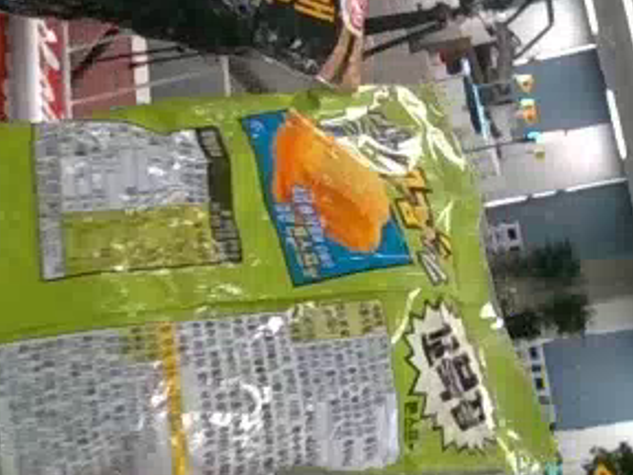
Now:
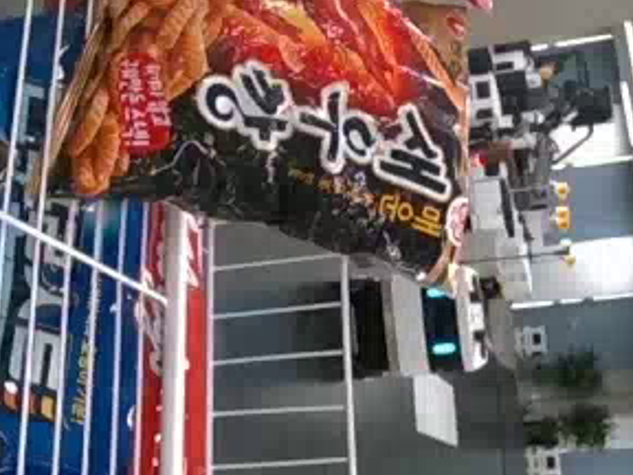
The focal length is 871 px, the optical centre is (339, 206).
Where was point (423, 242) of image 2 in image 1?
[311, 29]
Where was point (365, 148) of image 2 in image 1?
out of view
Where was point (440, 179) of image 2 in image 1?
out of view
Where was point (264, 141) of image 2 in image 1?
out of view
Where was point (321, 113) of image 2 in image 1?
out of view
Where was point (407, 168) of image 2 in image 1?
out of view
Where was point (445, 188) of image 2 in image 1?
out of view
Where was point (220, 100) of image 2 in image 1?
out of view
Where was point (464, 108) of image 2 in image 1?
out of view
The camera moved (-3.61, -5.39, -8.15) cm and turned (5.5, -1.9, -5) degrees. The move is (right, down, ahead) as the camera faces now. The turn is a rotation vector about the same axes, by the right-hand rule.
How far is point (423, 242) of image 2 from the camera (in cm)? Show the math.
Same point in image 1: (311, 29)
Lens distortion: small
Without the rotation = (311, 29) rotated by (-5.5, 1.9, 5) degrees = (352, 114)
Disparity in y = 114 − 242 = -128 px
Pixels from centre = 114 − 206 = -92 px
Depth = (focal length × move down − pixels from centre × move ahead) ÷ disparity = (871 × (-5.39) − (-92) × (-8.15)) ÷ (-128) = (-4694.69 − 749.8) ÷ (-128) = -5444.49 ÷ (-128) = 42.5 cm
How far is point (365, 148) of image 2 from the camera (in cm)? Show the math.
Same point in image 1: out of view, so can't triangulate
Estimated depth ≈ 42.0 cm
